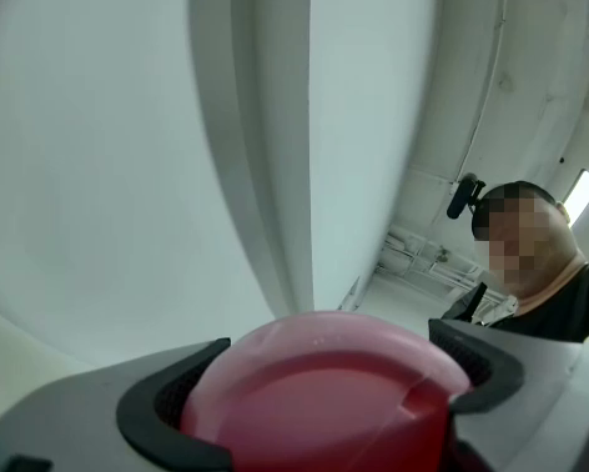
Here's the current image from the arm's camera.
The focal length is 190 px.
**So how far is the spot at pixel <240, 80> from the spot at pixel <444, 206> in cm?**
206

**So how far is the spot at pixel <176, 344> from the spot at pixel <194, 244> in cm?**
35

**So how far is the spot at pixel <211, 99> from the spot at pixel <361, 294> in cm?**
253

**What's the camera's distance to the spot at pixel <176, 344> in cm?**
53

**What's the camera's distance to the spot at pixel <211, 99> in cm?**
34

